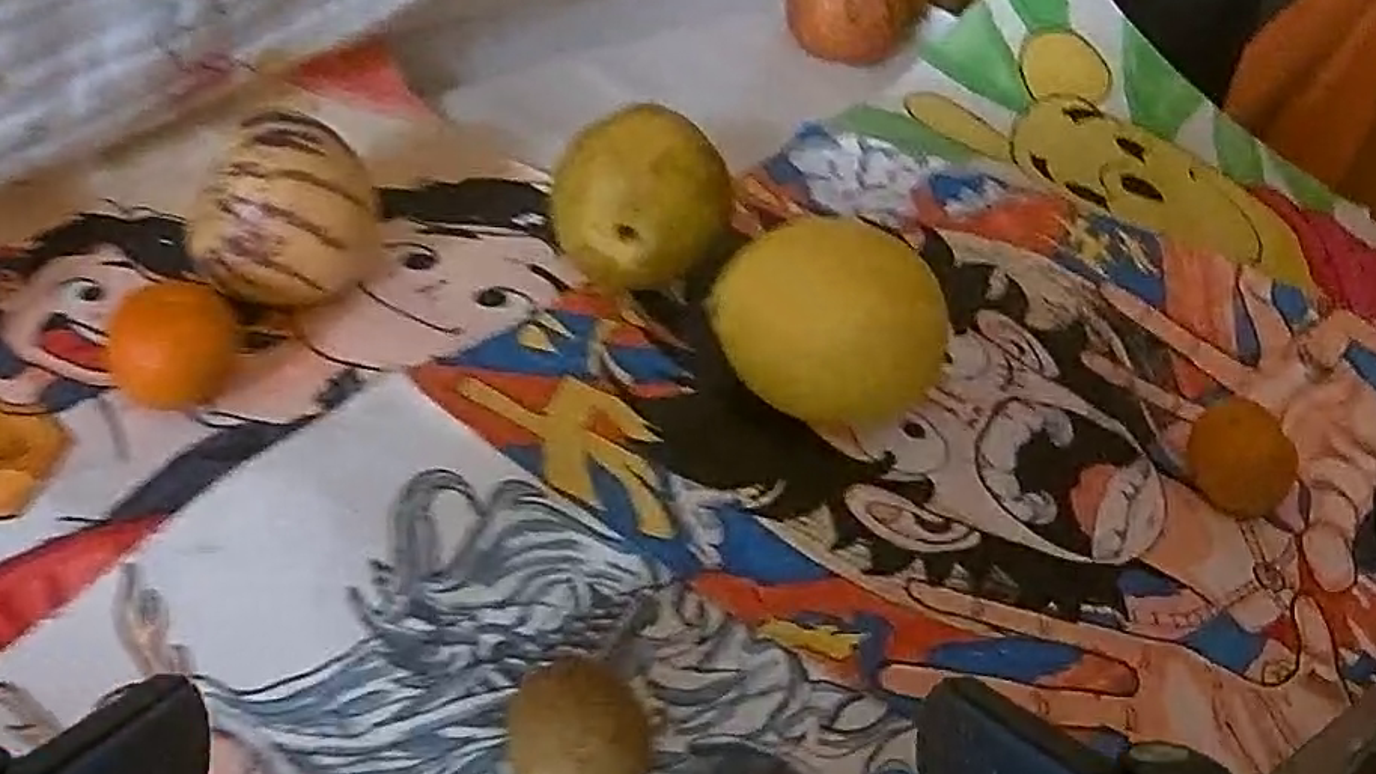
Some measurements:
As far as I can tell, the small orange fruit @ (x=173, y=332) is 256 millimeters from the camera.
To grasp the pale yellow fruit @ (x=825, y=312), the gripper must open about 63 millimeters.
